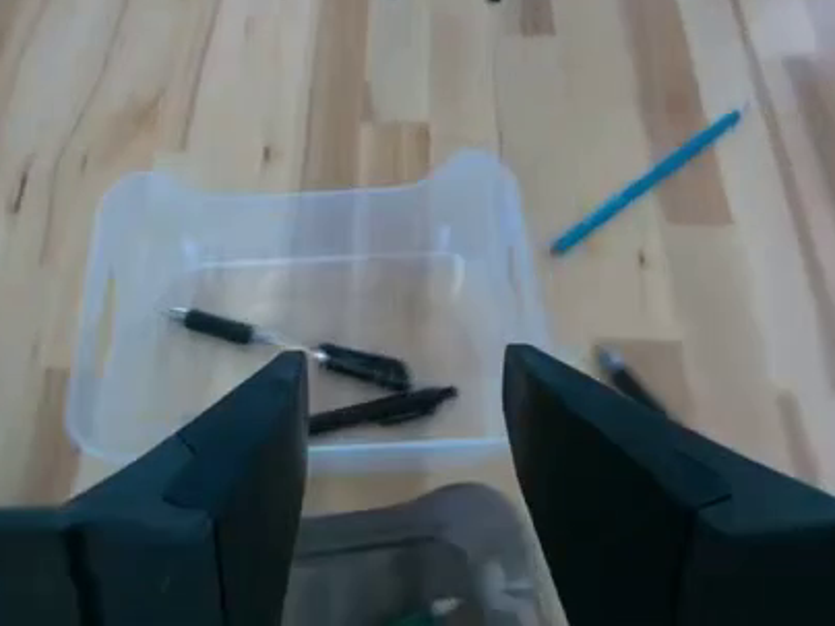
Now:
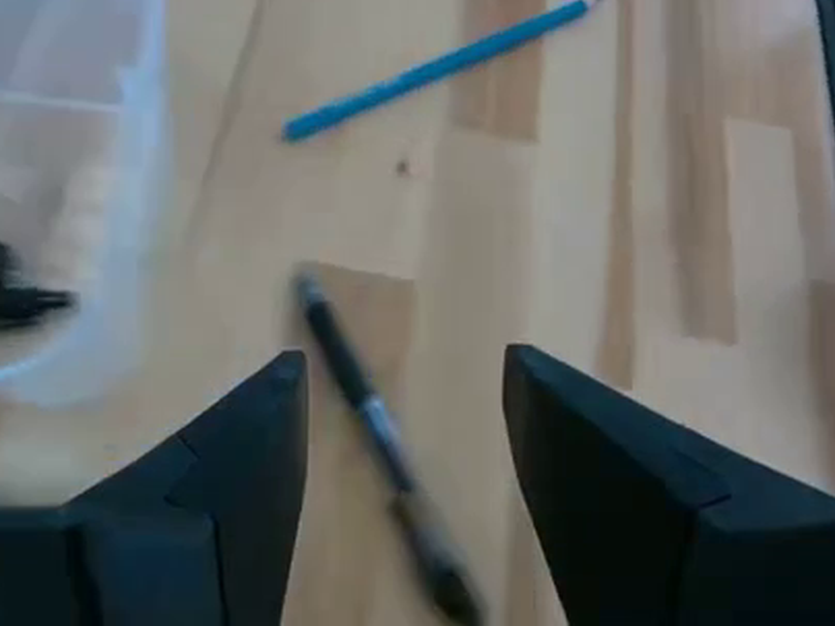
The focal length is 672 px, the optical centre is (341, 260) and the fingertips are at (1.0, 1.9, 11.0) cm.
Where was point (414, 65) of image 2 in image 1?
[629, 183]
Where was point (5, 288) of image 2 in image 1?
[411, 391]
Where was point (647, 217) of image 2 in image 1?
out of view
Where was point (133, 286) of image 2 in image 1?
[500, 373]
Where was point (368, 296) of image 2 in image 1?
[650, 357]
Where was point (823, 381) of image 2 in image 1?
out of view
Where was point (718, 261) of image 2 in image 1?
out of view
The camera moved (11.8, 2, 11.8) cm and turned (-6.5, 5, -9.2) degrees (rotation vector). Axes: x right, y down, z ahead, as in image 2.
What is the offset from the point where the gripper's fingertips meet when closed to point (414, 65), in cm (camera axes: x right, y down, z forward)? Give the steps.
Same point in image 1: (629, 183)
Lens distortion: small
Corrected for the turn = (629, 183) rotated by (6.5, -5, 9.2) degrees = (580, 151)
Shift in x = 580 − 414 = 166 px
Pixels from centre = 580 − 341 = 239 px
Depth = (focal length × move right − pixels from centre × move ahead) / shift = (672 × 11.8 − 239 × 11.8) / 166 = (7929.6 − 2820.2) / 166 = 5109.4 / 166 = 30.8 cm
Right of the camera = (x − centre x) × depth / focal length = (414 − 341) × 30.8 / 672 = 3.3 cm
Down from the camera = (y − centre y) × depth / focal length = (65 − 260) × 30.8 / 672 = -8.9 cm
From the fingertips = (right, down, depth) − fingertips = (3.3, -8.9, 30.8) − (1.0, 1.9, 11.0) = (2.3, -10.8, 19.8) cm
Between the fingers? no
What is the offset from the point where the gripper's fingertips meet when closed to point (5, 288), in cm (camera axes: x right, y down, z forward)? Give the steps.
Same point in image 1: (411, 391)
Lens distortion: small
Corrected for the turn = (411, 391) rotated by (6.5, -5, 9.2) degrees = (336, 318)
Shift in x = 336 − 5 = 331 px
Pixels from centre = 336 − 341 = -5 px
Depth = (focal length × move right − pixels from centre × move ahead) / shift = (672 × 11.8 − (-5) × 11.8) / 331 = (7929.6 − (-59)) / 331 = 7988.6 / 331 = 24.1 cm
Right of the camera ≈ -12.2 cm
Down from the camera ≈ 1.0 cm
From the fingertips = (right, down, depth) − fingertips = (-12.2, 1.0, 24.1) − (1.0, 1.9, 11.0) = (-13.2, -0.9, 13.1) cm
Between the fingers? no
